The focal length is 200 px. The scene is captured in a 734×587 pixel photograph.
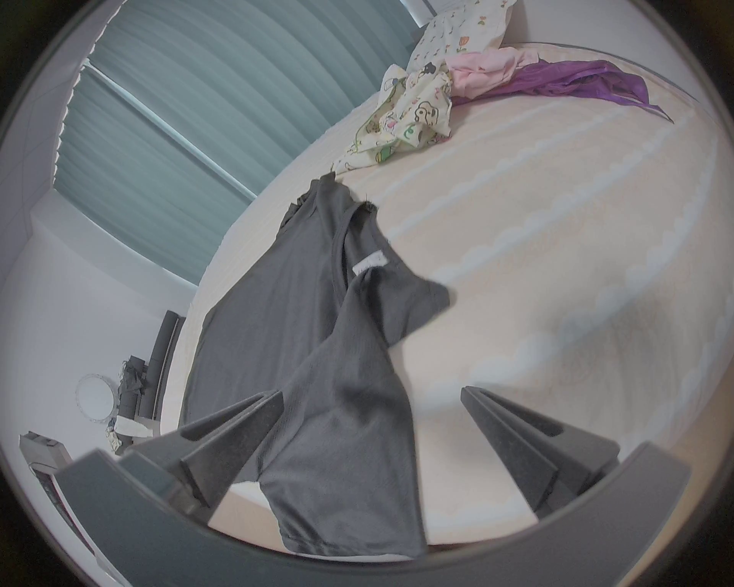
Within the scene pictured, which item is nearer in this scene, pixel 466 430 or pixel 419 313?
pixel 466 430

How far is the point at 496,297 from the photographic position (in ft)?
0.370

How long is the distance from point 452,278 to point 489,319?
0.041 meters

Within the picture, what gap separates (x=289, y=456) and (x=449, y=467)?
134 mm

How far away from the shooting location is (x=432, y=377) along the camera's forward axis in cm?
11.4

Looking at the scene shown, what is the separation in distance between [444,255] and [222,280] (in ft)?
2.342

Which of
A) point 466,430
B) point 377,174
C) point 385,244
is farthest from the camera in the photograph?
point 377,174

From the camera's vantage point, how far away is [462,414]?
9.4 centimetres

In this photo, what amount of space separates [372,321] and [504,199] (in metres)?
0.152

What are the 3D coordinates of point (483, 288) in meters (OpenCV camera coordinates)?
(0.077, -0.004, 0.120)

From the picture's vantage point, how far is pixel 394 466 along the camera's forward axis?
0.096 metres

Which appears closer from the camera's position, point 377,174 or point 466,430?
point 466,430

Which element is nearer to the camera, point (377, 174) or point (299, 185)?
point (377, 174)

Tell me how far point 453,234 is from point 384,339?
0.103m

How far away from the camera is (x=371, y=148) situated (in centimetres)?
24.3

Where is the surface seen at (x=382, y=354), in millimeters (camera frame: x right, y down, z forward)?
(11, 41, 134)

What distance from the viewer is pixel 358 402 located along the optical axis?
0.383 ft

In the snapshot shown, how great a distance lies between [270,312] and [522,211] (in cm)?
30.4

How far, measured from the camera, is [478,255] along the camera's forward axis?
0.132m

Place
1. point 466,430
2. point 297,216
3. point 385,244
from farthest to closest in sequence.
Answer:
point 297,216
point 385,244
point 466,430

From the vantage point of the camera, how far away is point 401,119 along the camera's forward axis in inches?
8.92

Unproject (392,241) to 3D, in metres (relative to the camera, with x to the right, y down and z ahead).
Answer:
(0.025, -0.052, 0.191)

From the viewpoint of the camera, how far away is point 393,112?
0.841 ft
